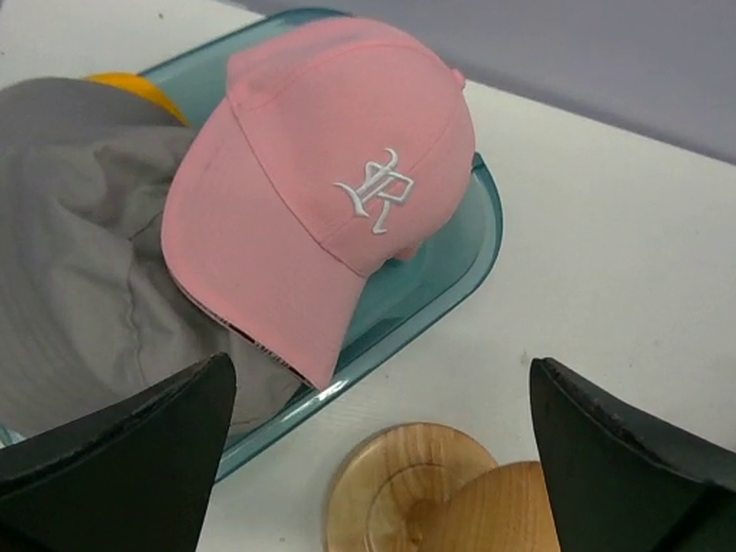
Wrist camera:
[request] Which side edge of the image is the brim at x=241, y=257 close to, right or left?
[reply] left
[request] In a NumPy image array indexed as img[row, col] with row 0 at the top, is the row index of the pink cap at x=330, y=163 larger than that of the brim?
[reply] no
